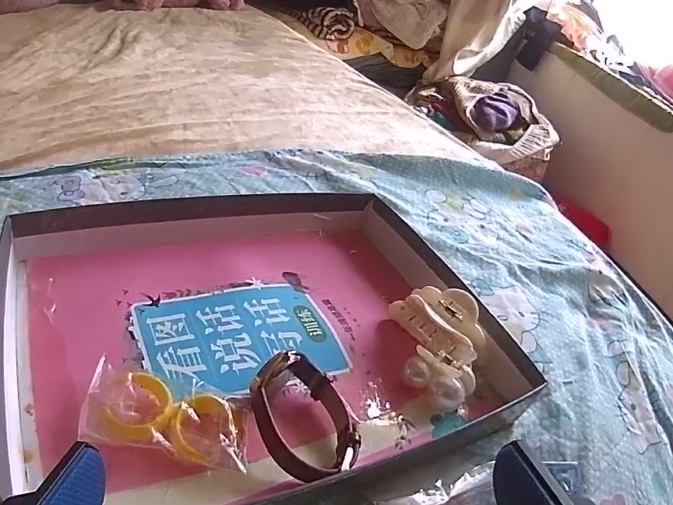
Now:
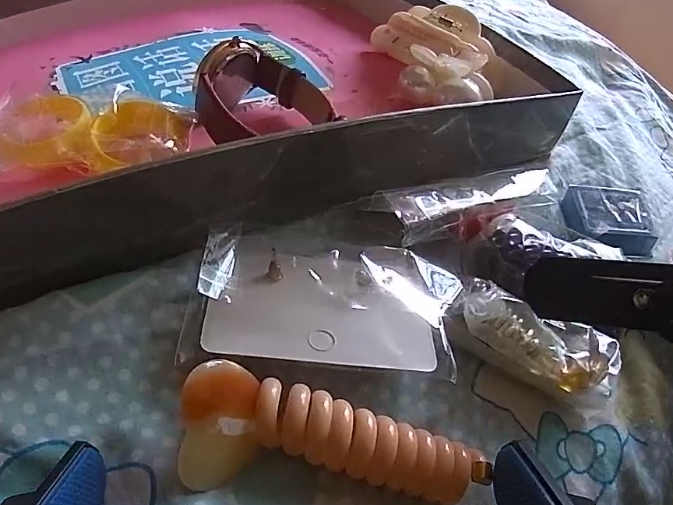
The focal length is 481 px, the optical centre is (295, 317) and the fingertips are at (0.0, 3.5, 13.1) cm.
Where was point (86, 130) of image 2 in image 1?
[171, 421]
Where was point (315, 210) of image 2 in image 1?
[327, 496]
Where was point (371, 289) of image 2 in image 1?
out of view
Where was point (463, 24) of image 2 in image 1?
[463, 313]
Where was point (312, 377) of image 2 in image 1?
out of view
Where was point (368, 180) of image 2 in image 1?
[366, 483]
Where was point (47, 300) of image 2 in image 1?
out of view
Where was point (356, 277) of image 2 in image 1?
out of view
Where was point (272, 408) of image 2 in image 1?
out of view
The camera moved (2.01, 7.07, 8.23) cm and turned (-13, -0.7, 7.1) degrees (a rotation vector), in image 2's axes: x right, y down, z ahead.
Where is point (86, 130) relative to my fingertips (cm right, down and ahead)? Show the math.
Same point in image 1: (171, 421)
Lens distortion: too large to triangulate
Depth by eye ≈ 14.9 cm
Right of the camera ≈ -7.4 cm
Down from the camera ≈ -6.6 cm
Offset = (right, down, depth) − fingertips = (-7.4, -6.6, 14.9) − (0.0, 3.5, 13.1) = (-7.4, -10.1, 1.8) cm
Between the fingers? no
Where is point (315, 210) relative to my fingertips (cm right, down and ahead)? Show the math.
Same point in image 1: (327, 496)
Lens distortion: too large to triangulate
Depth by eye ≈ 15.6 cm
Right of the camera = (x − centre x) × depth ÷ focal length = (315 − 295) × 15.6 ÷ 481 = 0.6 cm
Down from the camera = (y − centre y) × depth ÷ focal length = (210 − 317) × 15.6 ÷ 481 = -3.5 cm
Offset = (right, down, depth) − fingertips = (0.6, -3.5, 15.6) − (0.0, 3.5, 13.1) = (0.6, -7.0, 2.5) cm
Between the fingers? no
